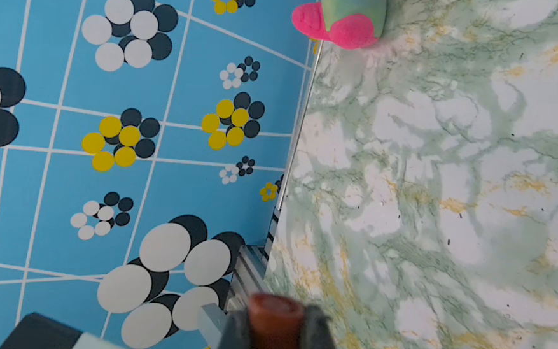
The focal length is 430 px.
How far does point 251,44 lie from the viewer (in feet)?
1.979

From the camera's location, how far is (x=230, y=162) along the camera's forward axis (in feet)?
2.187

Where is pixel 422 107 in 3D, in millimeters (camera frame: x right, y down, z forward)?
(141, -64, 417)

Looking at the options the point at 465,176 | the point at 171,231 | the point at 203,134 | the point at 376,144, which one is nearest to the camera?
the point at 465,176

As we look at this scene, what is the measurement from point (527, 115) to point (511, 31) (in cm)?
6.7

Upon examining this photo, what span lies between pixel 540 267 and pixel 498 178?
6.5 cm

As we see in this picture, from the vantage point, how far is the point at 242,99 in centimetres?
63.4

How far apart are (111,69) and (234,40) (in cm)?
17.4

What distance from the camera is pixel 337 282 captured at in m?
0.523

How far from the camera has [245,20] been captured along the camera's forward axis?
585mm

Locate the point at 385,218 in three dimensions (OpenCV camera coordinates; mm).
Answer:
(109, 38, 458)

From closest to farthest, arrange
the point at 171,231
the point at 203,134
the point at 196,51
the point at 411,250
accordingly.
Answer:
the point at 411,250, the point at 196,51, the point at 203,134, the point at 171,231

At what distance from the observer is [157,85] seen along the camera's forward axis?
56.8cm

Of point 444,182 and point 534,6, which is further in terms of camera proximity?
point 444,182

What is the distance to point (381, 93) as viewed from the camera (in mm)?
465

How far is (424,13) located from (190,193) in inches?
16.16

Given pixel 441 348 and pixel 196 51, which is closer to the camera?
pixel 441 348

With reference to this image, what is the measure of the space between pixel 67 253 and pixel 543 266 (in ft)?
1.839

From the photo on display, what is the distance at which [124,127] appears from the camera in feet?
1.874

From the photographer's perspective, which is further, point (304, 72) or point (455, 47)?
point (304, 72)

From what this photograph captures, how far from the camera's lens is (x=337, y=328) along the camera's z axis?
0.521 meters

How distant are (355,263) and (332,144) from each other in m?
0.132

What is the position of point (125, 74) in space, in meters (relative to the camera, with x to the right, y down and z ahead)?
(-0.202, -0.126, 0.542)
